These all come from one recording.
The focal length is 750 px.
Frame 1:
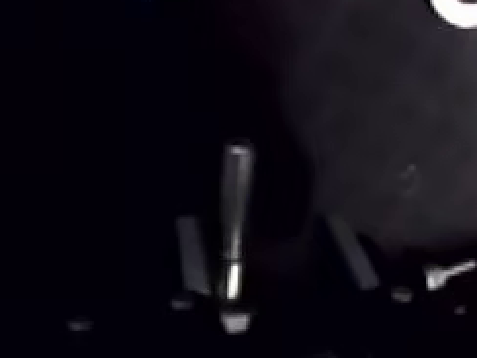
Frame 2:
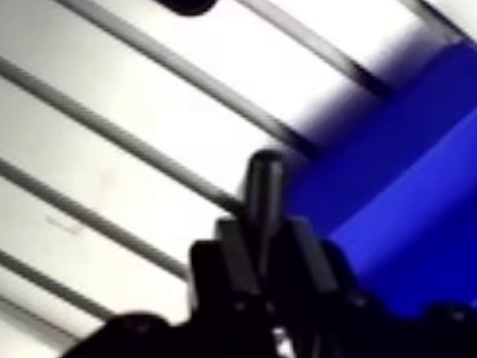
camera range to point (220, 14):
38.0 centimeters
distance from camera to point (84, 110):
39.6 centimeters
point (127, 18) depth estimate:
37.3 centimeters
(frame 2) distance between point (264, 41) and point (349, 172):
8.0 centimeters
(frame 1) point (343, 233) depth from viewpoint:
16.9 centimeters
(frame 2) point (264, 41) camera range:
38.8 centimeters
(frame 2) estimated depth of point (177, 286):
43.8 centimeters
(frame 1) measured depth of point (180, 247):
16.1 centimeters
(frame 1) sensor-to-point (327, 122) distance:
17.7 centimeters
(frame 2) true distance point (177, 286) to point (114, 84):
12.7 centimeters
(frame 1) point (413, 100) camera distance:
17.9 centimeters
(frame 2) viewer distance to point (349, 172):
38.0 centimeters
